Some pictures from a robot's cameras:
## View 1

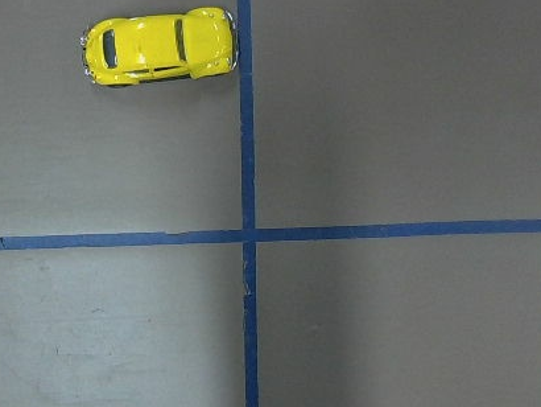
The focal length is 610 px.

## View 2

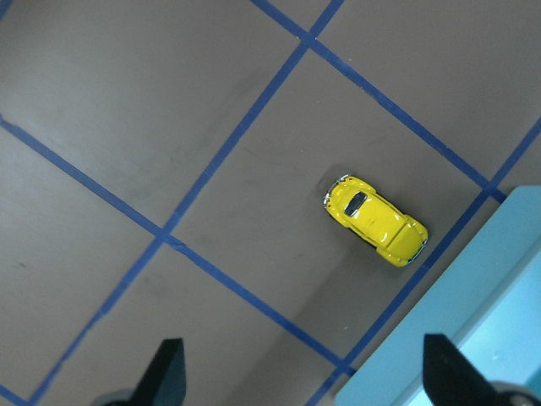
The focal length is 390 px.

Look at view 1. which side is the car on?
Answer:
left
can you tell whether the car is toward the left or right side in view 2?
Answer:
right
